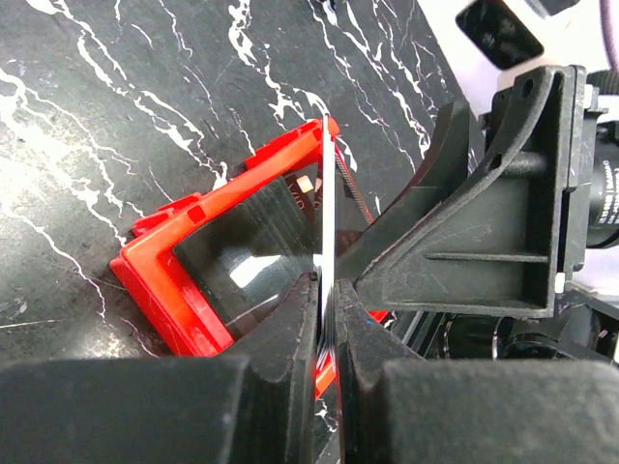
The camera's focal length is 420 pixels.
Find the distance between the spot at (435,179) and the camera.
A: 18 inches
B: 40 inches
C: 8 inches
C
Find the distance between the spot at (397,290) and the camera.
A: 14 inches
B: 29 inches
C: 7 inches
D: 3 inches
C
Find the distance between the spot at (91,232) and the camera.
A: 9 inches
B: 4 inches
A
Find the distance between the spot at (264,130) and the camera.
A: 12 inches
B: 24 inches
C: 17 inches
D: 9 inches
A
